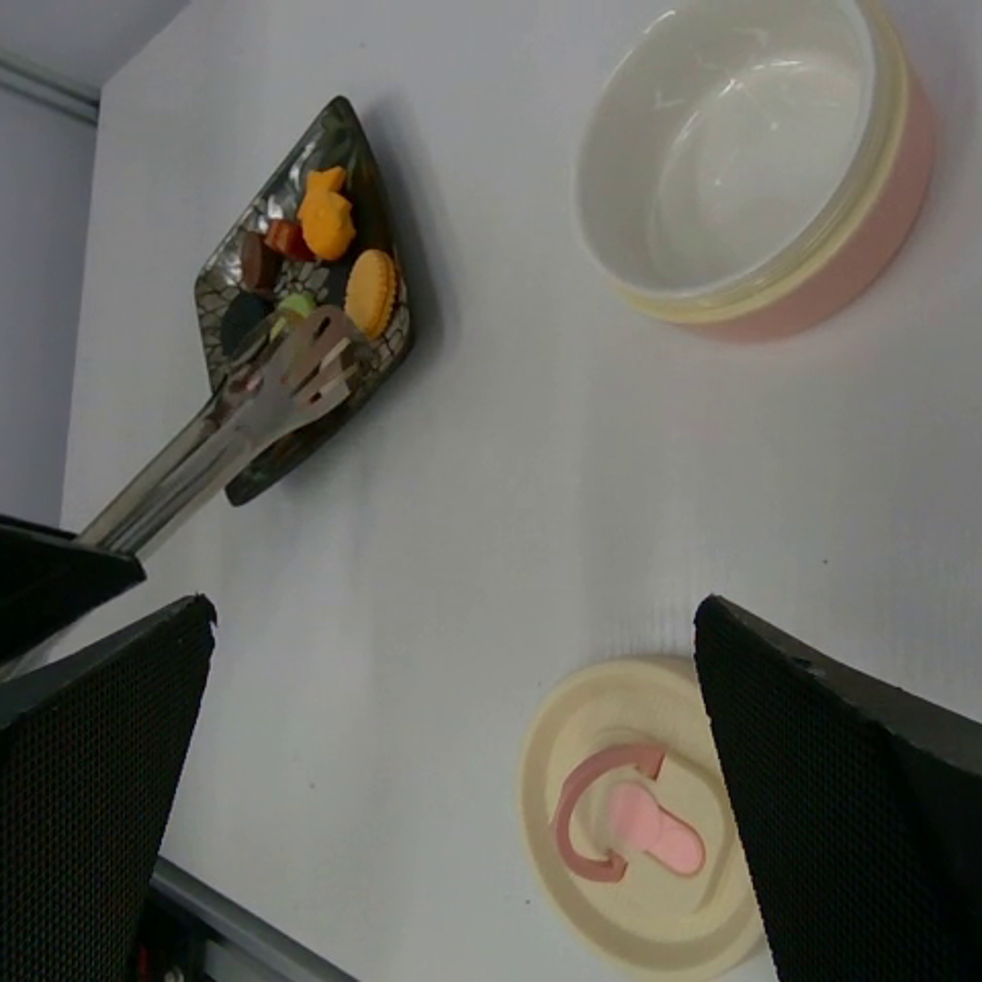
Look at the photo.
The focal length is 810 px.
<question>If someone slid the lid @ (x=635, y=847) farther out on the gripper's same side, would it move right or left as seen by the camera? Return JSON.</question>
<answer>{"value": "right"}</answer>
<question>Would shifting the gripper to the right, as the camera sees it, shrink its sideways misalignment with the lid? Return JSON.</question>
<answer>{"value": "yes"}</answer>
